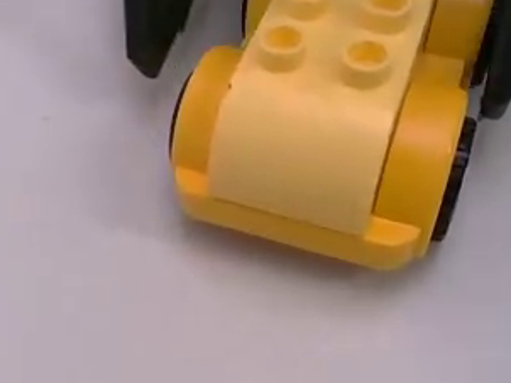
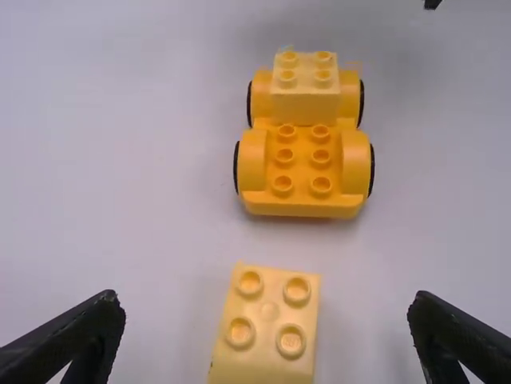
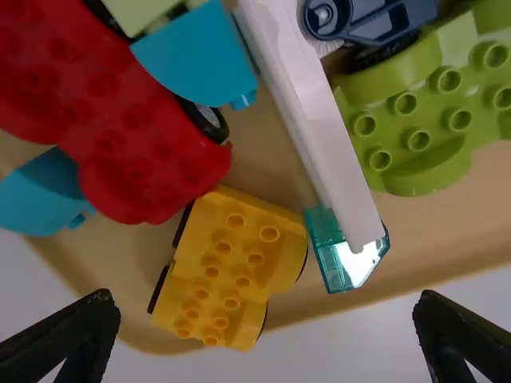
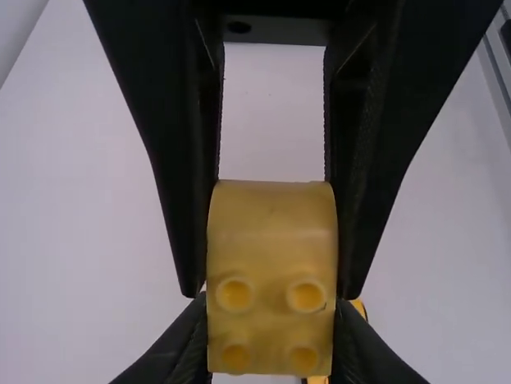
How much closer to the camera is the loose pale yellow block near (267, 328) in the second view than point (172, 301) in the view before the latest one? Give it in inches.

2.5 inches.

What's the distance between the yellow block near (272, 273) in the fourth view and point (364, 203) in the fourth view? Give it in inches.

1.1 inches.

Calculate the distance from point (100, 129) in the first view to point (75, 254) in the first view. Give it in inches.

1.6 inches.

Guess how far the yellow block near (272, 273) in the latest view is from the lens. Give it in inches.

3.0 inches.

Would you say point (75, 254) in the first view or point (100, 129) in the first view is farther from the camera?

Point (100, 129) in the first view.

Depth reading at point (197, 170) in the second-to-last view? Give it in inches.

5.2 inches.

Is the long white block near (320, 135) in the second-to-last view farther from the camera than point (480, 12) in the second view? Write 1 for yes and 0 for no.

0

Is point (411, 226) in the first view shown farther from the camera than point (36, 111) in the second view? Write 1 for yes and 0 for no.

0

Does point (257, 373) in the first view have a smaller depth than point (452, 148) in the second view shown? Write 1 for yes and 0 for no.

1

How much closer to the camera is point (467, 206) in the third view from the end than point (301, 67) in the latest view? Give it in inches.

11.7 inches.

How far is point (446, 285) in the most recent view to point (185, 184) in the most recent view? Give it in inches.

12.9 inches.

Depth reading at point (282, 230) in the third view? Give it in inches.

6.0 inches.

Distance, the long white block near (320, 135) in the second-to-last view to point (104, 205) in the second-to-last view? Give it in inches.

3.8 inches.

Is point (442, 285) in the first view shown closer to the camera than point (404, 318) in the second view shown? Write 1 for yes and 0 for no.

0

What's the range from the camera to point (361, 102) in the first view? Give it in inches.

5.1 inches.

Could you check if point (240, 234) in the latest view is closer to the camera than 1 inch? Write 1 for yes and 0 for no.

0

